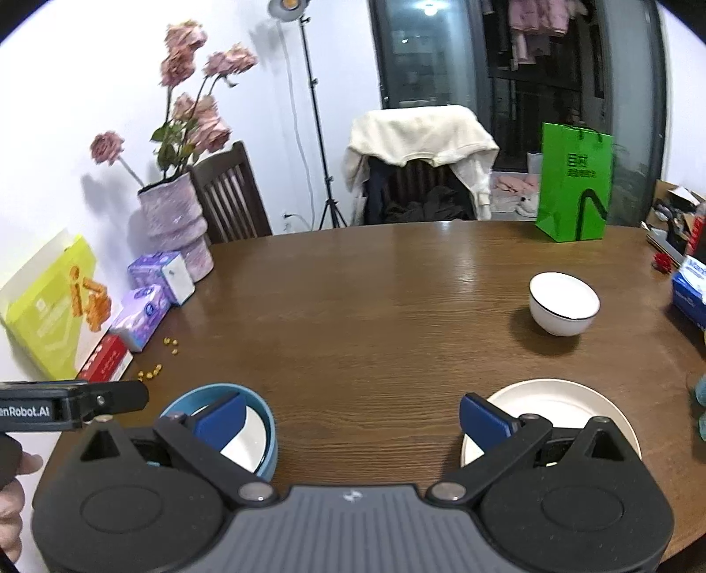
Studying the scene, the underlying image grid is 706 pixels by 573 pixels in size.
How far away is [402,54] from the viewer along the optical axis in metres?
1.52

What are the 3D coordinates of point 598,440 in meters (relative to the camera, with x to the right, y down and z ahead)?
(0.069, 0.035, 0.069)

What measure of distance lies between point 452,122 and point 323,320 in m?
1.19

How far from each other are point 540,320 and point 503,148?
3747 millimetres

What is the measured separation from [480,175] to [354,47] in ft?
3.51

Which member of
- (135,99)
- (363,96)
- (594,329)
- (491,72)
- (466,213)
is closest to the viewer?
(594,329)

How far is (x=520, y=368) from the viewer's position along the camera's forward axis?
40.0 cm

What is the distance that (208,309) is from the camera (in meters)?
0.60

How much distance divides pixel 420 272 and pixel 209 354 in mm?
404

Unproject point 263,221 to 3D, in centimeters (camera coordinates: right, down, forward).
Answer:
(-36.8, -39.3, 126.7)

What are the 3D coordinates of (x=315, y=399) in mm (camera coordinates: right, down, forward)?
(-49, 103, 408)

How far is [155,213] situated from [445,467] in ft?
2.24

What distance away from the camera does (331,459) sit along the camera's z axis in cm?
34.0

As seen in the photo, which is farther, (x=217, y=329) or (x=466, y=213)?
(x=466, y=213)

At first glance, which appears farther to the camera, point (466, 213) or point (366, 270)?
point (466, 213)

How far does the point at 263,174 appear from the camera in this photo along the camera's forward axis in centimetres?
141.8

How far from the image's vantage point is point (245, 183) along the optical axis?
1.17 meters

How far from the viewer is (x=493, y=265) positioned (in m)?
0.60

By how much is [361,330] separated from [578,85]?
440.5cm

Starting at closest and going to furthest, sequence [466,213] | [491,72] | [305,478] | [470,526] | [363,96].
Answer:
[470,526], [305,478], [466,213], [363,96], [491,72]

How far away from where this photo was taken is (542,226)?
704 mm

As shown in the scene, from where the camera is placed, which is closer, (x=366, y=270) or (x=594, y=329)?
(x=594, y=329)

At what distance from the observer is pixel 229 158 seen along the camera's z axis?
1043 mm
